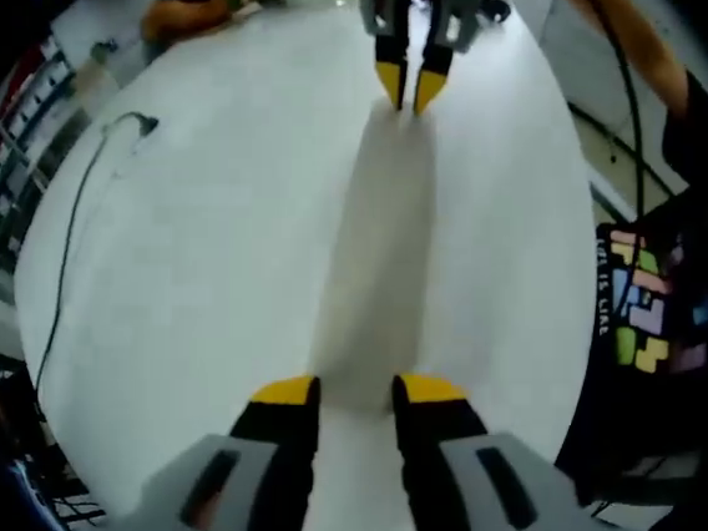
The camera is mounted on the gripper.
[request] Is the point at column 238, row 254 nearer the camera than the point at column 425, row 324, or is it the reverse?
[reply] The point at column 425, row 324 is closer to the camera.
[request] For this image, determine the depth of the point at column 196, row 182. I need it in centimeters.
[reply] The point at column 196, row 182 sits about 21.4cm away.
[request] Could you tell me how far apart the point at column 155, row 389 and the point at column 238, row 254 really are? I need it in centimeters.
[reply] Roughly 13.5cm in a straight line.
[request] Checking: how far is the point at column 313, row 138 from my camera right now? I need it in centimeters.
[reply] Maybe 22.0cm.
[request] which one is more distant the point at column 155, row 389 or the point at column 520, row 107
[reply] The farther one is the point at column 520, row 107.
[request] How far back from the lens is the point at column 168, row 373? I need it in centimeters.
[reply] Maybe 15.1cm.
